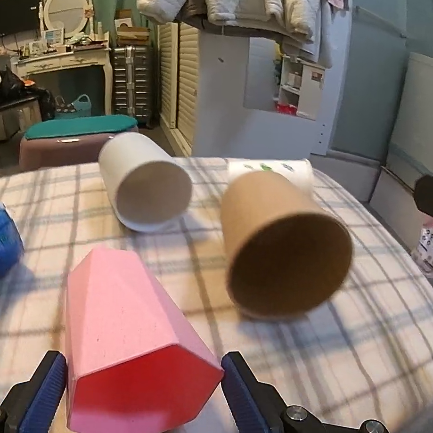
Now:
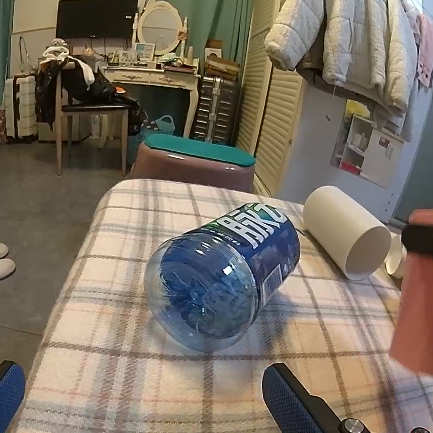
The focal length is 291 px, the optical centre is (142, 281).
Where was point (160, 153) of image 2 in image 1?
[38, 142]
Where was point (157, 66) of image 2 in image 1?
[67, 49]
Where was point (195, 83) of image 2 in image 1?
[106, 57]
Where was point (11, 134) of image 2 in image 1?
out of view
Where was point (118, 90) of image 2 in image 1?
[27, 83]
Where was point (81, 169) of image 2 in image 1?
[8, 167]
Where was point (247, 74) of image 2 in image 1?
[161, 36]
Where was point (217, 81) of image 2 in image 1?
[129, 49]
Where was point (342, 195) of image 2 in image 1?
[129, 141]
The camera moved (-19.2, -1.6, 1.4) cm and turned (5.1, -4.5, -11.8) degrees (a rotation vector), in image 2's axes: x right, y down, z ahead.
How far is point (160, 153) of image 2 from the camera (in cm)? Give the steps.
In image 1: (38, 142)
Lens distortion: too large to triangulate
Depth by eye ≈ 67.4 cm
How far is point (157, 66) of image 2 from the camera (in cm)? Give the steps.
In image 1: (67, 49)
Lens distortion: too large to triangulate
Depth by eye ≈ 179.9 cm
